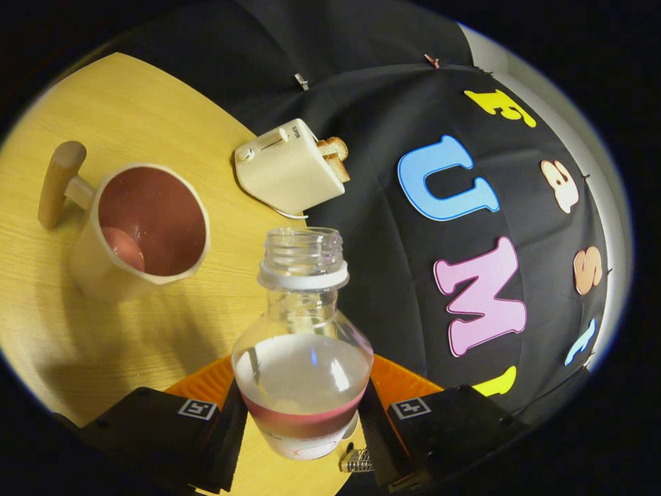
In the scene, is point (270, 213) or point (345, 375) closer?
point (345, 375)

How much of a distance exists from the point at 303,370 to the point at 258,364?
0.062 ft

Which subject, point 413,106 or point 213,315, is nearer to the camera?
point 213,315

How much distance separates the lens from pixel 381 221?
2.192 feet

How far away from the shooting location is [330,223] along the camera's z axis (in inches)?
27.88

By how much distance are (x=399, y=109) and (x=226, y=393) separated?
3.271ft

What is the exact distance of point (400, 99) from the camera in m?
0.704

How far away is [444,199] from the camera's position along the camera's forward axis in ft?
2.053

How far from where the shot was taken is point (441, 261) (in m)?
0.605

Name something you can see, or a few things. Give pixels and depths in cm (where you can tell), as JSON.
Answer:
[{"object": "cream cup", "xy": [139, 234]}, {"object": "clear plastic bottle", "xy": [302, 344]}, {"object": "cream toaster", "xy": [287, 172], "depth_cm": 36.0}, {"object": "orange ribbed coaster", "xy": [394, 382], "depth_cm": 8.8}, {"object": "wooden table", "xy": [135, 110]}]

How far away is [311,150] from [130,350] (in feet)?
1.246

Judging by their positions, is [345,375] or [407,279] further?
[407,279]

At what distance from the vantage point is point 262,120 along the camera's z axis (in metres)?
0.825

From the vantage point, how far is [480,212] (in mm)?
590

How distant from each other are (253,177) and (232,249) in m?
0.156

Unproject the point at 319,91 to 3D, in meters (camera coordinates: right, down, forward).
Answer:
(-0.023, -0.786, 0.754)

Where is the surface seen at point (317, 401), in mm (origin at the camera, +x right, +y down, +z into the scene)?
(-3, 70, 70)

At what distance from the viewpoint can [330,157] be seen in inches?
15.61
